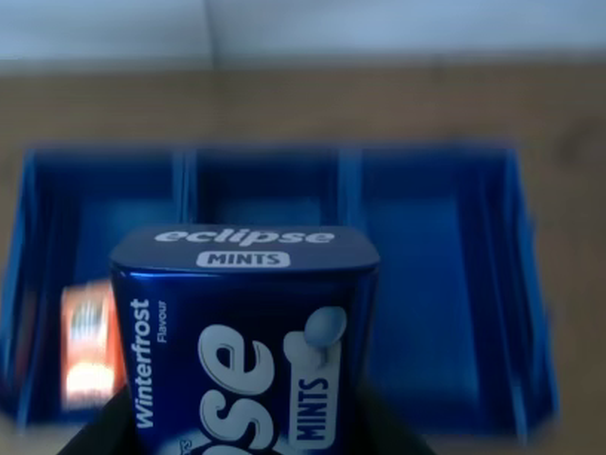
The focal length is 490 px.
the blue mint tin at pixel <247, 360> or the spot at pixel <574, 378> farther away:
spot at pixel <574, 378>
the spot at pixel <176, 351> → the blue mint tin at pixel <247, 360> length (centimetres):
1
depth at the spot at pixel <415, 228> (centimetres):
37
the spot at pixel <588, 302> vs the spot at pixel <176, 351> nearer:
spot at pixel <176, 351>
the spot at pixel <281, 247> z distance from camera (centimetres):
7
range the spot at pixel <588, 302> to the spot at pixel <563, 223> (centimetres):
6
